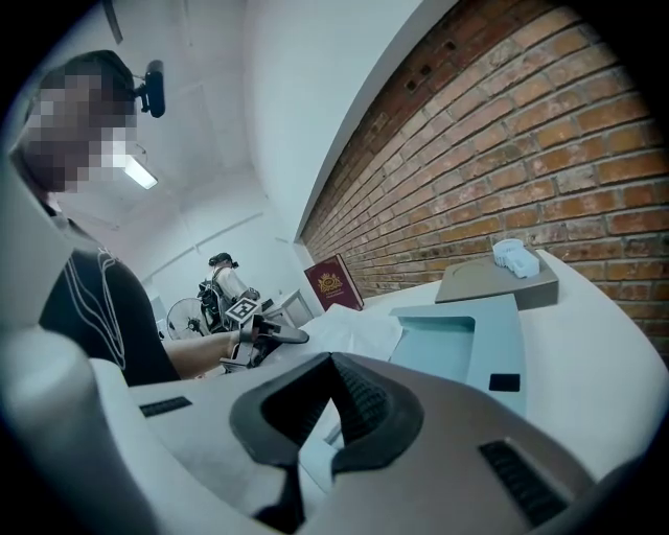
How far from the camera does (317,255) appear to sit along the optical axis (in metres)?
2.148

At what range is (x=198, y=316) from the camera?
6.204ft

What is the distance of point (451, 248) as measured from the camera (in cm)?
53.0

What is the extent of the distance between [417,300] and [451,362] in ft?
0.804

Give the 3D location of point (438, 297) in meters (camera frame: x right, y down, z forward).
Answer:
(0.219, 0.062, 0.299)

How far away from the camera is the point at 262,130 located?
118.9cm

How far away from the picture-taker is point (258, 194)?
92.05 inches

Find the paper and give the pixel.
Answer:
(362, 330)

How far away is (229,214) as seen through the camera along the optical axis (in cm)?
218.4

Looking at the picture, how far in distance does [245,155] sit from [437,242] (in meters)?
2.980

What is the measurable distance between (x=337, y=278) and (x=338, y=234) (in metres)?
0.839

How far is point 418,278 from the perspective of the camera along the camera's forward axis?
75.8 centimetres

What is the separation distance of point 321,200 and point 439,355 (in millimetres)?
1320

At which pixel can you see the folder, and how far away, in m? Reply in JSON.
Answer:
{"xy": [460, 341], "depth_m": 0.215}

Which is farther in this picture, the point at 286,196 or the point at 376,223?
the point at 286,196

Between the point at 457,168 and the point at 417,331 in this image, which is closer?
the point at 417,331

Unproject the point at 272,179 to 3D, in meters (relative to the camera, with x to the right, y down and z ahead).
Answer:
(-0.769, -1.085, 1.693)

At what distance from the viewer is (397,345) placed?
0.296 m

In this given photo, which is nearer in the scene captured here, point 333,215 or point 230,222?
point 333,215
